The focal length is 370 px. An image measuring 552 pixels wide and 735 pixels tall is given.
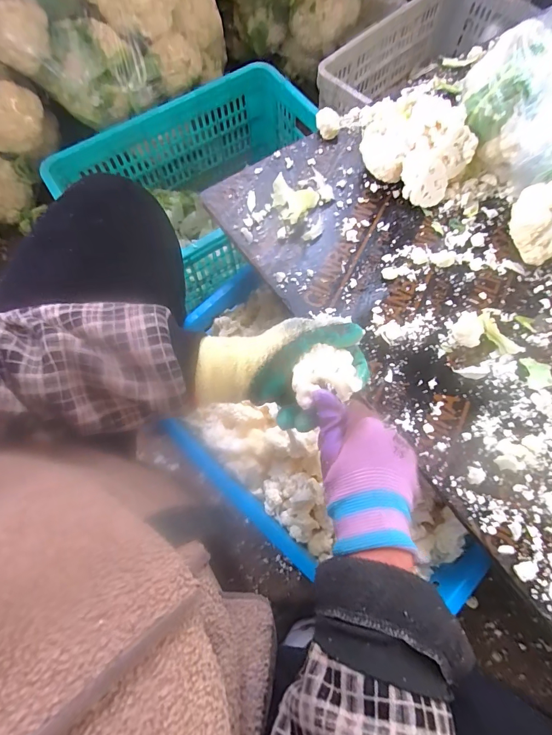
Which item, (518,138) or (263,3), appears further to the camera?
(263,3)

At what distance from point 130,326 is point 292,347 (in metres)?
0.14

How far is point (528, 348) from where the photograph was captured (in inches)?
18.22

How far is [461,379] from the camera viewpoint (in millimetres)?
451

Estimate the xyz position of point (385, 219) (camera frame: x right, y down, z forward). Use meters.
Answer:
(0.157, -0.212, 0.534)

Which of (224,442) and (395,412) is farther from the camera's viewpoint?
(224,442)

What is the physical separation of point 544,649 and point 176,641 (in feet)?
2.70

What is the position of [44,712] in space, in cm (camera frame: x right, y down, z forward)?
(-8.8, 13.1, 14.2)

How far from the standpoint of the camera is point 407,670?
0.24 metres

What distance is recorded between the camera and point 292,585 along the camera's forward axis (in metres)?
0.70

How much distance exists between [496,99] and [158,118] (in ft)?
2.03

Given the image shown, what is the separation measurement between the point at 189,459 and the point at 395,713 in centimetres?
36.4

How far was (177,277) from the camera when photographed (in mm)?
432

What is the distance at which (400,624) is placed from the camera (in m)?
0.25

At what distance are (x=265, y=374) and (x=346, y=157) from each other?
16.56 inches

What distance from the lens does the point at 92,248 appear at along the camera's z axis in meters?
0.38

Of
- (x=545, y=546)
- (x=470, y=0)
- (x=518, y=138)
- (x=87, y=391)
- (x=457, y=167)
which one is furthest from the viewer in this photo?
(x=470, y=0)

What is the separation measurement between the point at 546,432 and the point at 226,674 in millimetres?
407

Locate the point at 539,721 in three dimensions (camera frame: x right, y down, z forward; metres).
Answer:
(0.199, 0.267, 0.282)

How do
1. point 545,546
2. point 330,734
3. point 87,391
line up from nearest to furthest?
1. point 330,734
2. point 87,391
3. point 545,546

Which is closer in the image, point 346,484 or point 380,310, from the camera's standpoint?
point 346,484

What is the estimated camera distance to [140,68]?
0.90 meters

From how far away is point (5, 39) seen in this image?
3.013 ft
